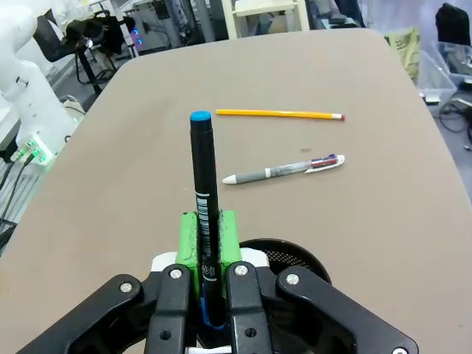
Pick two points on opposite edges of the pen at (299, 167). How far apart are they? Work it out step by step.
Actual size ≈ 14.2 cm
Opposite edges: (224, 183), (344, 159)
Size in the image = √((344 - 224)² + (183 - 159)²) = 122 px
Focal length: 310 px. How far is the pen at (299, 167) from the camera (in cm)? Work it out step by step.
Depth = focal length · actual size / size in the image = 310 · 14.2 / 122 = 36.1 cm
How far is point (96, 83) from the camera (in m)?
2.533
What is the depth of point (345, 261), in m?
0.255
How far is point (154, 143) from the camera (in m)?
0.457
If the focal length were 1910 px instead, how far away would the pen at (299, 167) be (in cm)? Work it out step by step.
Depth = focal length · actual size / size in the image = 1910 · 14.2 / 122 = 222.3 cm
